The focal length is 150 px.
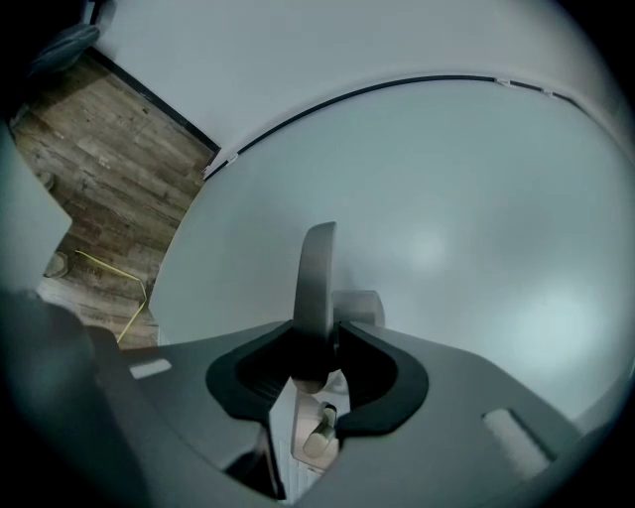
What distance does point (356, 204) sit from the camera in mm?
248

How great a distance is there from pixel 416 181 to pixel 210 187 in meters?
0.92

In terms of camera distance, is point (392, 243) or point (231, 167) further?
point (231, 167)

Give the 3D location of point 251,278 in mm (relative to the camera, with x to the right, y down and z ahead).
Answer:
(-138, 55, 292)

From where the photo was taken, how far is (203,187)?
765 mm

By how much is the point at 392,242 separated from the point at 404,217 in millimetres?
45

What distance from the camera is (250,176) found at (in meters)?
0.48

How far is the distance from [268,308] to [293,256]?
0.10m

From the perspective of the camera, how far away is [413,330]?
0.15 meters

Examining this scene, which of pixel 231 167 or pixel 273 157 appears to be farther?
pixel 231 167

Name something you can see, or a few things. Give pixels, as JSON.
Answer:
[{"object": "slim matte metal lever handle", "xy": [318, 267]}]

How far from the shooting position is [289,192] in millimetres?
339

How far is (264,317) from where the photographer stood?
24.3 centimetres

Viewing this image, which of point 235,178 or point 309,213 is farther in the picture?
point 235,178

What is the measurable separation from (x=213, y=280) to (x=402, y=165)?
0.51m

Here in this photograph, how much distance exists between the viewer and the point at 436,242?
0.17 meters

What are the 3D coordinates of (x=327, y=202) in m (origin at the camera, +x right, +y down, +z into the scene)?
(0.018, -0.092, 0.276)

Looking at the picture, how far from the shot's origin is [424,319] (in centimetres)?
15.0
